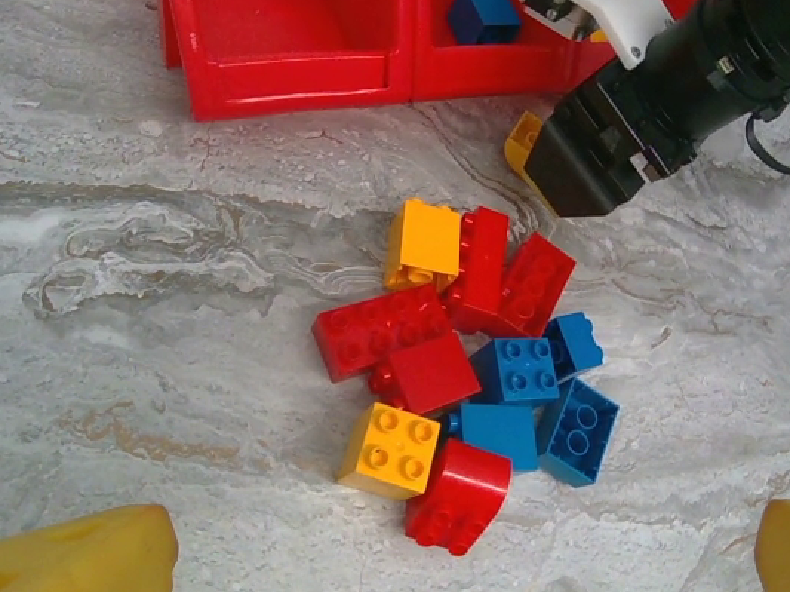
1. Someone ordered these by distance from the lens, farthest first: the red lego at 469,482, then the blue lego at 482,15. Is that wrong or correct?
wrong
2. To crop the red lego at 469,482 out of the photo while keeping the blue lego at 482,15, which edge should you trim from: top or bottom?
bottom
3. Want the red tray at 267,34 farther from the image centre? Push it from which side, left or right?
right
